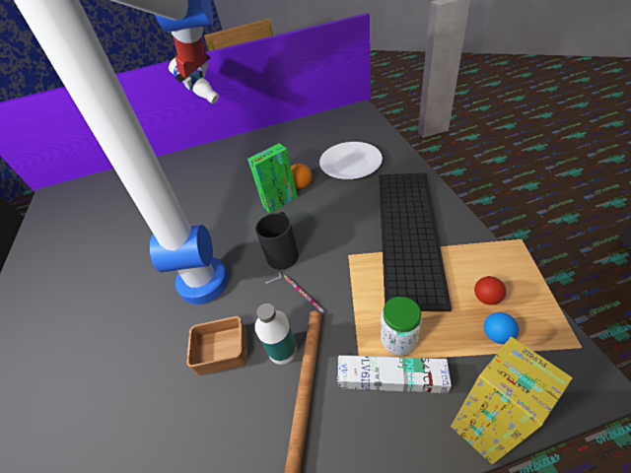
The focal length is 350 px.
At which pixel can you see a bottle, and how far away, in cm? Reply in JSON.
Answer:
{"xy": [275, 334], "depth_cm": 59.5}

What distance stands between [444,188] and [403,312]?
47.6 cm

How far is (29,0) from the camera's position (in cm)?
41.3

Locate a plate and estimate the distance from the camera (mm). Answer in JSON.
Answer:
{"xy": [350, 160], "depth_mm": 1079}

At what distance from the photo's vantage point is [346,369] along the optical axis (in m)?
0.61

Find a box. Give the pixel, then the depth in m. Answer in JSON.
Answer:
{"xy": [393, 373], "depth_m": 0.598}

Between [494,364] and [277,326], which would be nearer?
[494,364]

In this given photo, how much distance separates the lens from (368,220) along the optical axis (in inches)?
35.51

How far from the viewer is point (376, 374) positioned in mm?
600

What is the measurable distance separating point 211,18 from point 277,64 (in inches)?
17.16

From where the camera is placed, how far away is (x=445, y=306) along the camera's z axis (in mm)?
693

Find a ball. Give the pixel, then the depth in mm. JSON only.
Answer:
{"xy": [490, 290], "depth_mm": 663}

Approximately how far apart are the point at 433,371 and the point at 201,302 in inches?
19.68

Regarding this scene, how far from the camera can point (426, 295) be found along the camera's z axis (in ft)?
2.35

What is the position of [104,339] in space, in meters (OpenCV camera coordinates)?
(-0.461, 0.225, 0.762)

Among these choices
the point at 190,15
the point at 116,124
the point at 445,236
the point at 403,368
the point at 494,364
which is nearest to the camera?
the point at 494,364

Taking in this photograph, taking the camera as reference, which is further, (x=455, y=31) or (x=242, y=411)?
(x=455, y=31)

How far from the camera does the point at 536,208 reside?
1.97 metres

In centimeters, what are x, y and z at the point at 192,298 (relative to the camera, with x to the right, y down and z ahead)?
(-27.0, 13.6, 76.9)

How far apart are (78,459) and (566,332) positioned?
0.90 m

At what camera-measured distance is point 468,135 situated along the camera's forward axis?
99.05 inches
